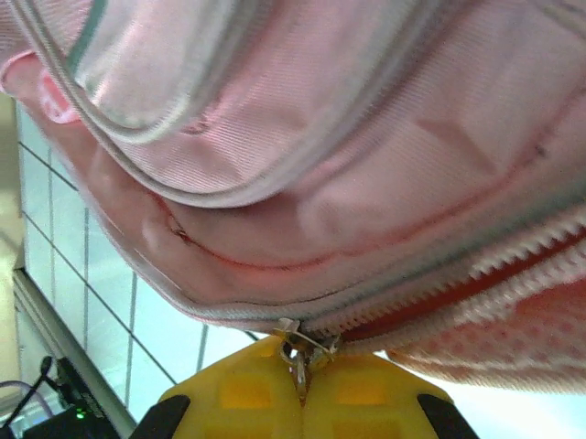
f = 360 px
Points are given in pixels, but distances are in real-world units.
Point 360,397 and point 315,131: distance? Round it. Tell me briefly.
3 in

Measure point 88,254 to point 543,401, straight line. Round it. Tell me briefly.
Around 16 in.

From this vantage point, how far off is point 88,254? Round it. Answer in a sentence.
That's 15 in.

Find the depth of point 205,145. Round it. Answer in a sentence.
The camera is 5 in from point 205,145.

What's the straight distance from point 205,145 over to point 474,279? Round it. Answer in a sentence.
They're about 4 in apart.

